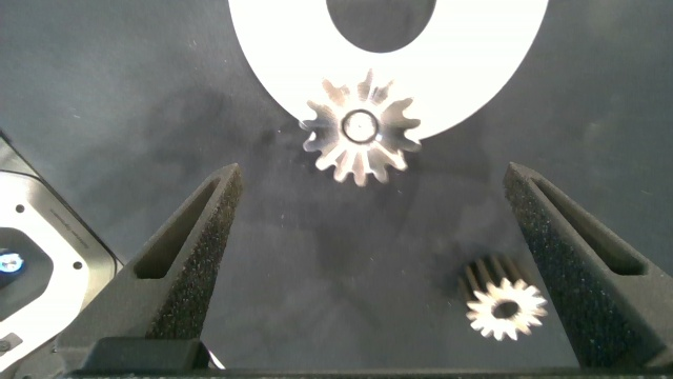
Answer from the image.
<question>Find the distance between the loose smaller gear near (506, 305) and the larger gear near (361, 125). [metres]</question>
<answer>Approximately 0.135 m</answer>
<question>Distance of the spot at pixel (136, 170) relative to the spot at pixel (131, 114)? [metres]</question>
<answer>Approximately 0.033 m</answer>
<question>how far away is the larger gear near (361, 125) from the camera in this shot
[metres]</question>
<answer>Approximately 0.130 m</answer>
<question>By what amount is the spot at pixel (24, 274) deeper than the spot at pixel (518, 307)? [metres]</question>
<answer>Approximately 0.098 m</answer>
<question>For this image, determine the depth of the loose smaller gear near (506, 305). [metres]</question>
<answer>Approximately 0.189 m</answer>
